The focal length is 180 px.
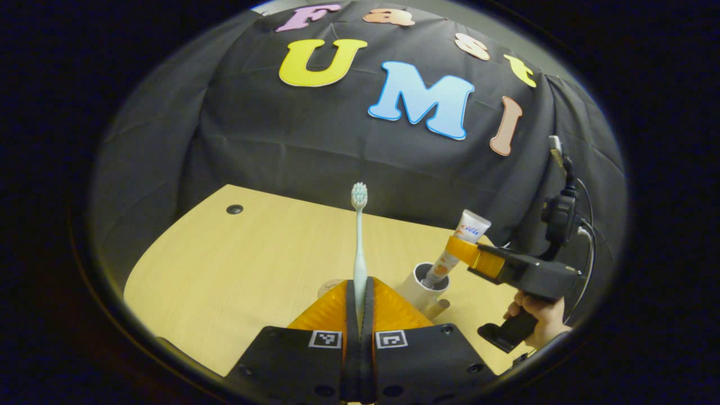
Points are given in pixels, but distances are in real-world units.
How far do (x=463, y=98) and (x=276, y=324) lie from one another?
104.1cm

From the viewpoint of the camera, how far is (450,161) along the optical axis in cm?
69.3

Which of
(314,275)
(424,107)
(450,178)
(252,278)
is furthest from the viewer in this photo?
(450,178)

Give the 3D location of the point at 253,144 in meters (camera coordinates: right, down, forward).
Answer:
(-0.472, -0.323, 0.646)

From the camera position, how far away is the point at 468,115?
0.577 m

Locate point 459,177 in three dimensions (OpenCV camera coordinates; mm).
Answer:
(458, -165, 733)

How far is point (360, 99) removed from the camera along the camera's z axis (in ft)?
1.885

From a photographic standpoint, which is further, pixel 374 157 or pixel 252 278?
pixel 374 157

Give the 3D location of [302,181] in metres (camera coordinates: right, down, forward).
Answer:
(-0.248, -0.130, 0.735)

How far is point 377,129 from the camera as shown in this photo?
2.080 ft

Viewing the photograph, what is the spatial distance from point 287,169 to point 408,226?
0.563 metres

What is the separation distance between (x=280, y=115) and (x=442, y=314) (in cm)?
95.1

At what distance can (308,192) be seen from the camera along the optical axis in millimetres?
758

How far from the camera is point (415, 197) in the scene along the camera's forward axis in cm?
77.9

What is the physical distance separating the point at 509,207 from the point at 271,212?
3.457 ft

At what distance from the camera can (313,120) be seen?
2.011ft

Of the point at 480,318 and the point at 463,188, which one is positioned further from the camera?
the point at 463,188

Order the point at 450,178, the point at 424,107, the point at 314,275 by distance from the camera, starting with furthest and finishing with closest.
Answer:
the point at 450,178 → the point at 424,107 → the point at 314,275

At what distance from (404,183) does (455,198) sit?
29.1cm

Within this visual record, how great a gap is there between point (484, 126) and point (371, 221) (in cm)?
70.8

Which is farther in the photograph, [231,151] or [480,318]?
[231,151]

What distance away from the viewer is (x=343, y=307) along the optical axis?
0.316 ft

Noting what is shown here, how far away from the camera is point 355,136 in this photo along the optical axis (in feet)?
2.123
